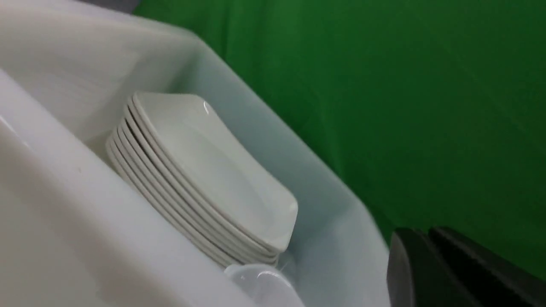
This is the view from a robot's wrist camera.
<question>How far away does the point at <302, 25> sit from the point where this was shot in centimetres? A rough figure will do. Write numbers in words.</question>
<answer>Sixty-one centimetres.</answer>
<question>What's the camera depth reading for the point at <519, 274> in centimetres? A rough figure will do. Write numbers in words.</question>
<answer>Nine centimetres.</answer>
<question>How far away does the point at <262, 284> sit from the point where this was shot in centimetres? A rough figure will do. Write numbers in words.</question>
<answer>Thirty-one centimetres.</answer>
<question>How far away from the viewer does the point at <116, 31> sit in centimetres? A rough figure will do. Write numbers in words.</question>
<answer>Thirty-four centimetres.</answer>
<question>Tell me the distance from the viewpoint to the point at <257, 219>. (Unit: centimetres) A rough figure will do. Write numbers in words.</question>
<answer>Forty-five centimetres.</answer>
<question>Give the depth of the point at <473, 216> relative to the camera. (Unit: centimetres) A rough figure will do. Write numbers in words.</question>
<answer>Sixty-nine centimetres.</answer>
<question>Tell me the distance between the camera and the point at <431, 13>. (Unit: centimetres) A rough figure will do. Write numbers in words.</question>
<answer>Sixty centimetres.</answer>
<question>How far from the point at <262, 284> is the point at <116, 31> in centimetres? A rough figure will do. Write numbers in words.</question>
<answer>Twenty-five centimetres.</answer>
